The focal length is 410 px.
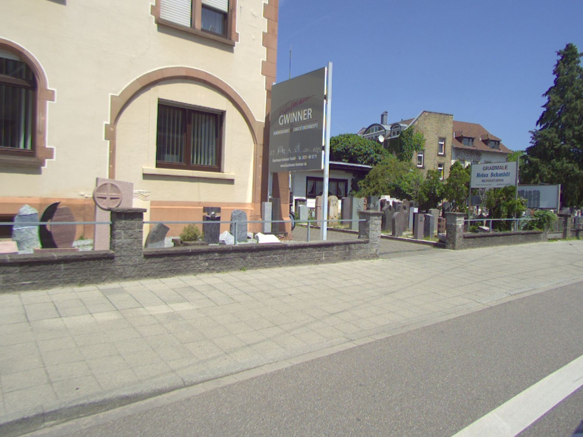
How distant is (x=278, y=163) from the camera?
10277mm

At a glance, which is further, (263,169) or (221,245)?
(263,169)

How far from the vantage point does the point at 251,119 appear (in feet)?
35.1

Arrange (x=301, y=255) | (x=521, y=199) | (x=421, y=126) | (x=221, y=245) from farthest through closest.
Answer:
1. (x=421, y=126)
2. (x=521, y=199)
3. (x=301, y=255)
4. (x=221, y=245)

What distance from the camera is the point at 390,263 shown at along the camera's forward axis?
8902mm

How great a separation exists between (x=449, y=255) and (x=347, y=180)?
1407 centimetres

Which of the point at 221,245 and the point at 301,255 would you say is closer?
the point at 221,245

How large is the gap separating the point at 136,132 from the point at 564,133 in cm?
4195

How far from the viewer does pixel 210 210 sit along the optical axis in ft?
28.2

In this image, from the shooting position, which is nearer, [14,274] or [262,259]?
[14,274]

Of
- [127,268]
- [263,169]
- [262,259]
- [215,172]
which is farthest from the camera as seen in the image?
[263,169]

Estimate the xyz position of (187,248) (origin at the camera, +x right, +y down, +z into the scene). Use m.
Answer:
(-1.69, 0.46, 6.54)

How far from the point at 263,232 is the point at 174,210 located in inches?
85.6

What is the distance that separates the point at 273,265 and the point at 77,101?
5120 millimetres

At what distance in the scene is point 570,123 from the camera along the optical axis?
38534 millimetres

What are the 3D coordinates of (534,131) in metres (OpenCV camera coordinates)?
(24.19, -8.39, 40.75)

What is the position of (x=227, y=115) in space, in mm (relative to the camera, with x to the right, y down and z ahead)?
(-1648, -2560, 10327)

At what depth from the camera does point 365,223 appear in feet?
30.9

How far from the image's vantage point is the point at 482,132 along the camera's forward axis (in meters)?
56.3

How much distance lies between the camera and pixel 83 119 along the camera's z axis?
8189 mm

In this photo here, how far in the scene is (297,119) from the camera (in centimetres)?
973

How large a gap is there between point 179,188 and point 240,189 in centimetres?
172

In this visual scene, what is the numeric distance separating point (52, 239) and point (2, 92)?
7727 mm
